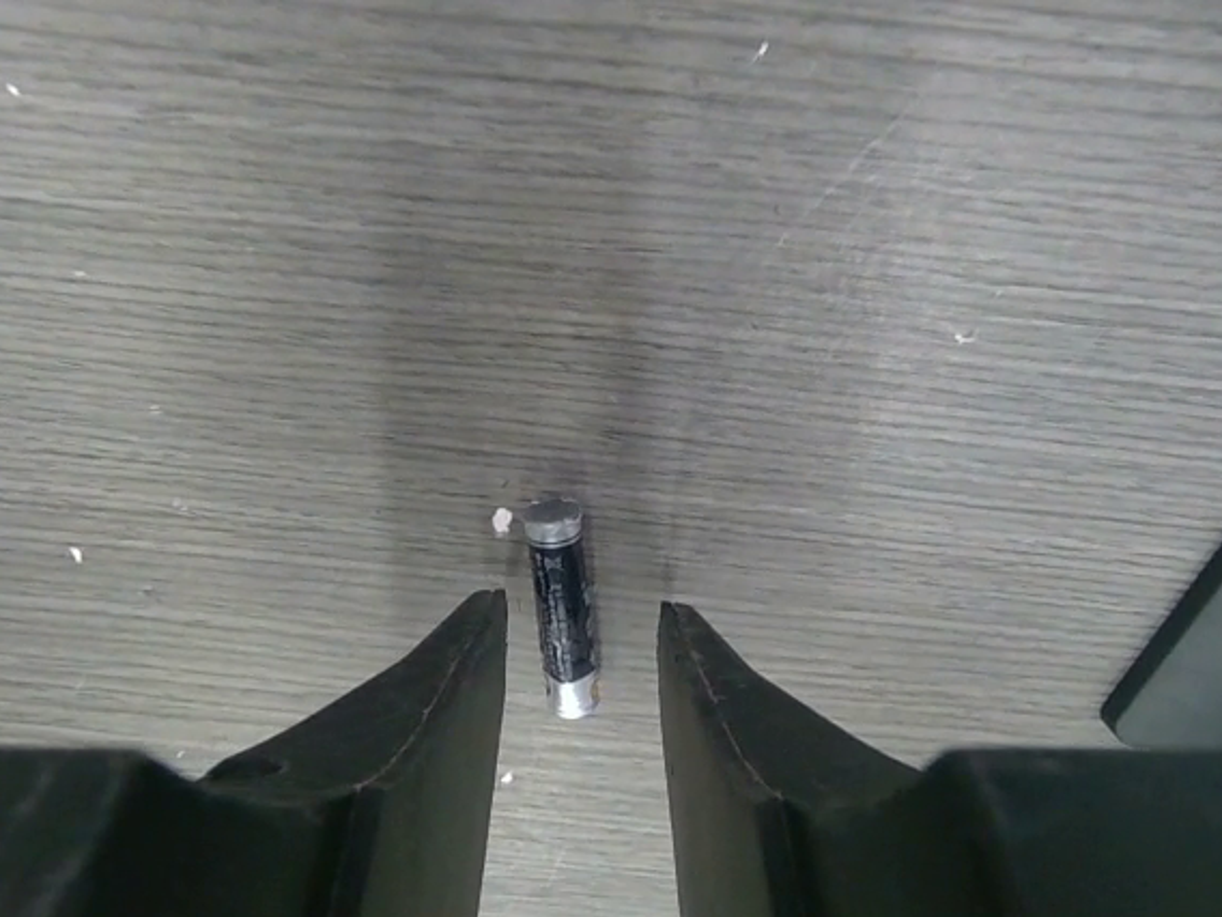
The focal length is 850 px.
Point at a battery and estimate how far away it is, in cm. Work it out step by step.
Location: (556, 517)
Edges: (536, 612), (593, 605)
Size in pixels = sqrt((593 - 536)^2 + (612 - 605)^2) = 57 px
Physical size ≈ 1.0 cm
Distance from the camera = focal length * physical size / size in pixels = 850 * 1.0 / 57 = 14.9 cm
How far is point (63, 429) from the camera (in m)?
0.14
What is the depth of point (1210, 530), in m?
0.15
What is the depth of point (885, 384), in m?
0.14
